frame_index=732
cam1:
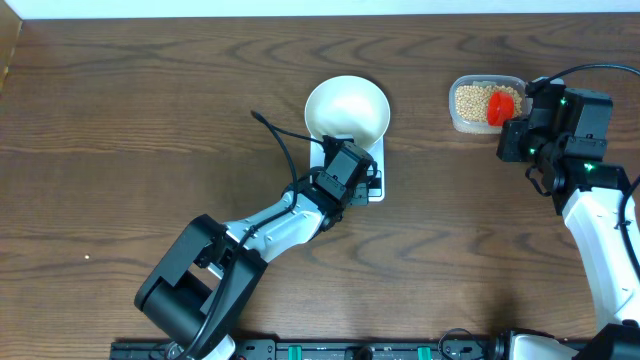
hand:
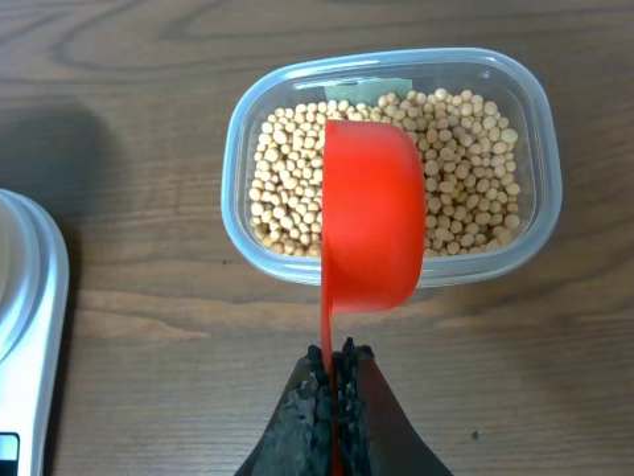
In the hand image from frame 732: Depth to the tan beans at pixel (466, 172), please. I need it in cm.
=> about 21.7 cm
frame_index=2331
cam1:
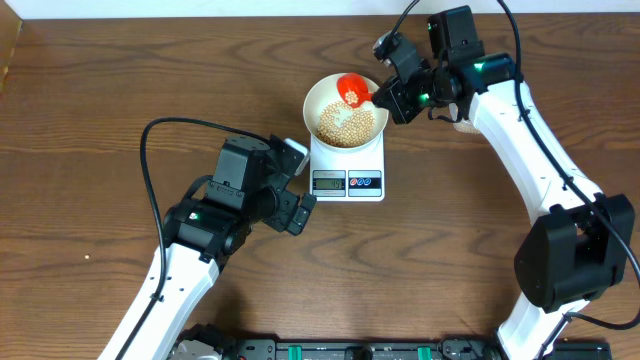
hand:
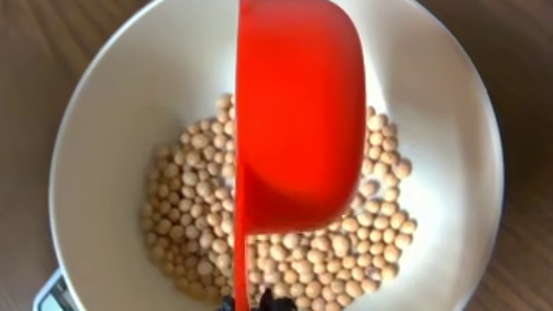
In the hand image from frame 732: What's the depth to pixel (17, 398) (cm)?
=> about 26.0 cm
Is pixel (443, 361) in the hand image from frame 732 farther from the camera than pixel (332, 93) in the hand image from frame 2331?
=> yes
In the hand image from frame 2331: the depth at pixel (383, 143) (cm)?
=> about 23.0 cm
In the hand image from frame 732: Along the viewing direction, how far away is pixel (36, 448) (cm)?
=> about 25.5 cm
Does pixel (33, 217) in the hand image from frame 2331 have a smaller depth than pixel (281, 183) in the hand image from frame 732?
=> no
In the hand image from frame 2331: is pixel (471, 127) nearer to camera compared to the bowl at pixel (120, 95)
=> yes
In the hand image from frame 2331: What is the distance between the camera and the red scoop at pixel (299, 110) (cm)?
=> about 9.8 cm
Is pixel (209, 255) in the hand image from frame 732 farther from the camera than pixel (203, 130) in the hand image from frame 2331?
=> yes
